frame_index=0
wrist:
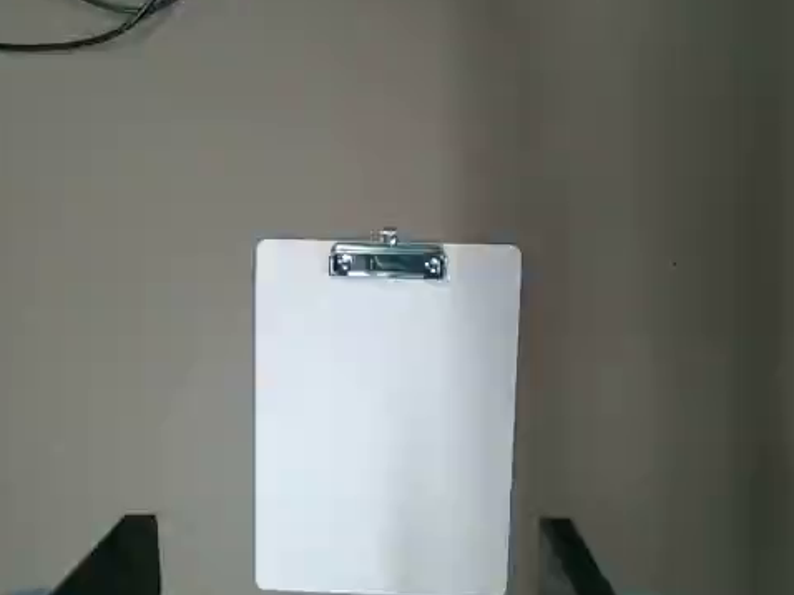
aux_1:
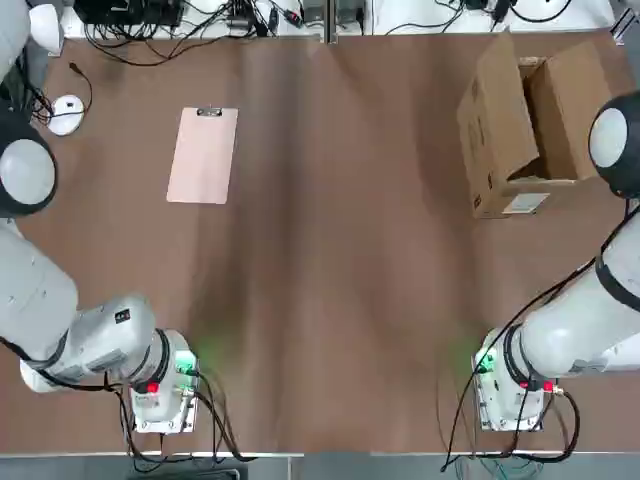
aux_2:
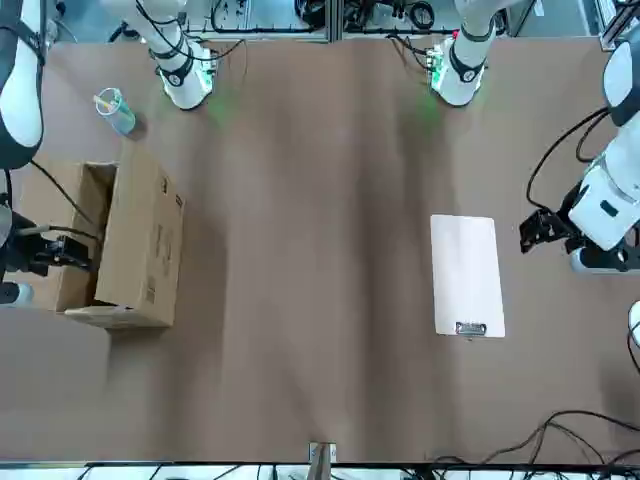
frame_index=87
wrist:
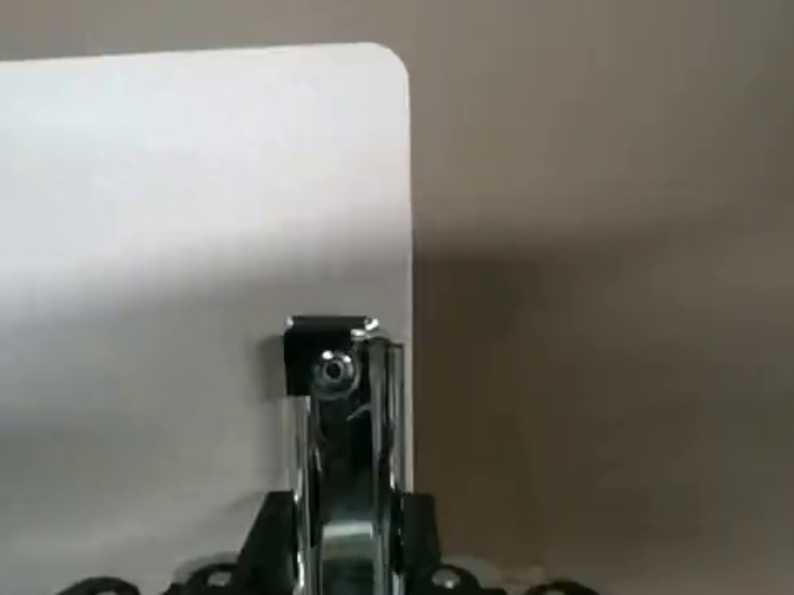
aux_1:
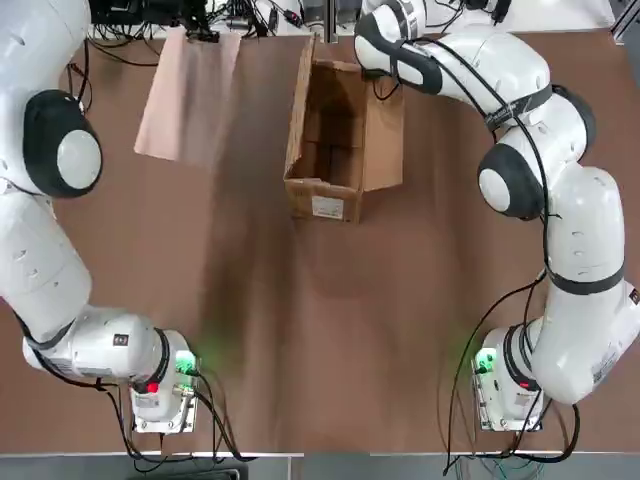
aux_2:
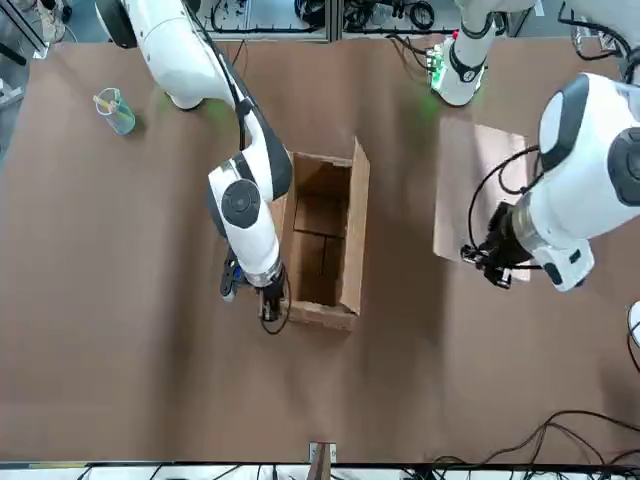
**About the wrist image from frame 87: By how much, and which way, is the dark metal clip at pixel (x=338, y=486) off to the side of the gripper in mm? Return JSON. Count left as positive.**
{"left_mm": 3}

